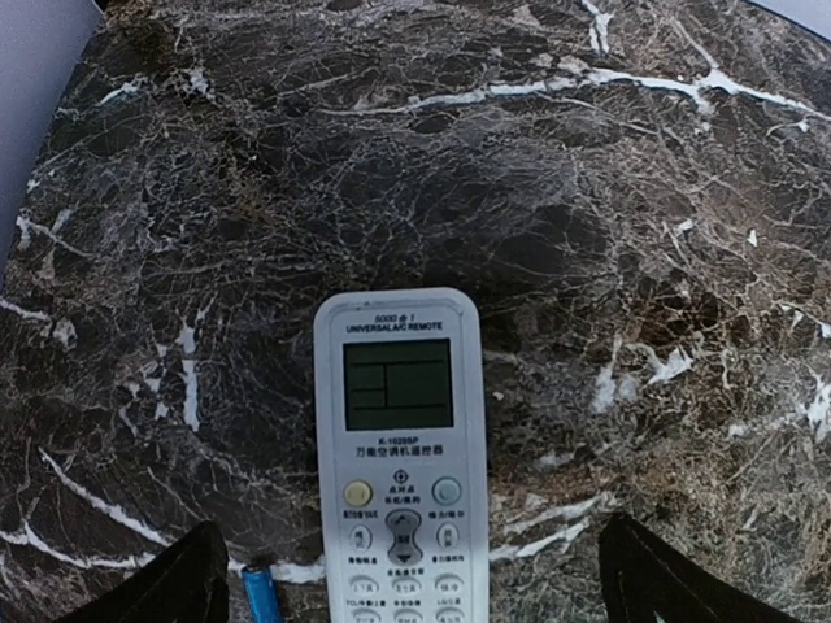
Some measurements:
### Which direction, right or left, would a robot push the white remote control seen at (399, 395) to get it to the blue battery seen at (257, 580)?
Left

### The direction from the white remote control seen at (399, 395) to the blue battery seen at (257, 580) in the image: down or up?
Down

